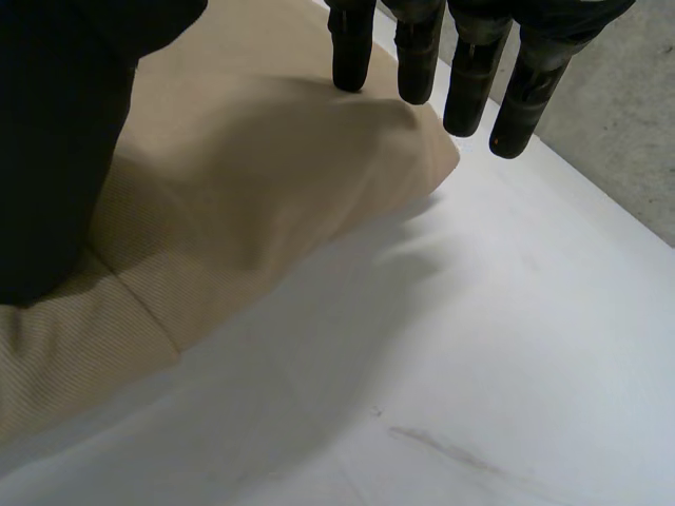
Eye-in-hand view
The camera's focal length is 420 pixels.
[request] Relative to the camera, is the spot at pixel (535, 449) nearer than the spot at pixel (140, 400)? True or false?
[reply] False.
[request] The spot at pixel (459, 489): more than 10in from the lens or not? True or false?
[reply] False.
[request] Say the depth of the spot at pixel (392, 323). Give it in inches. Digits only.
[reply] 7
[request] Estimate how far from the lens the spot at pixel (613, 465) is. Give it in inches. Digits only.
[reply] 7
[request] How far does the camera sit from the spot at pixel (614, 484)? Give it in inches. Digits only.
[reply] 6
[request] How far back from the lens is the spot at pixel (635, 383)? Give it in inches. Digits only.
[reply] 9
